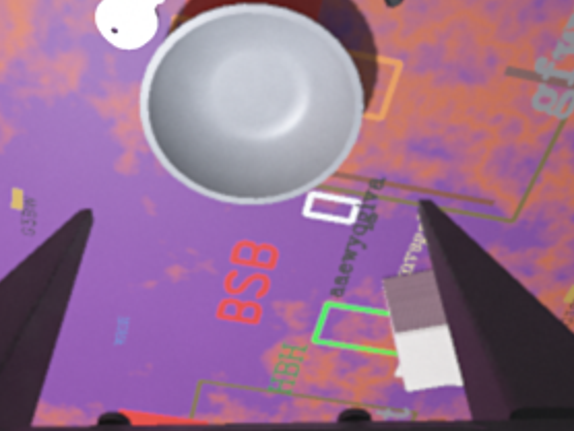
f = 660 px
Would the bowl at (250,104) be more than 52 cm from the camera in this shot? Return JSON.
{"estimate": false}
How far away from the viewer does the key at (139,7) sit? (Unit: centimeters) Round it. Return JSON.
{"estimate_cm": 25}
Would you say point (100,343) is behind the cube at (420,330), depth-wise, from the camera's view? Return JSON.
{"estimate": true}
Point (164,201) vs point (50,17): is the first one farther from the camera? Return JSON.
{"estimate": true}
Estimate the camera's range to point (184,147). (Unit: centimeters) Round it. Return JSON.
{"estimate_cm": 28}
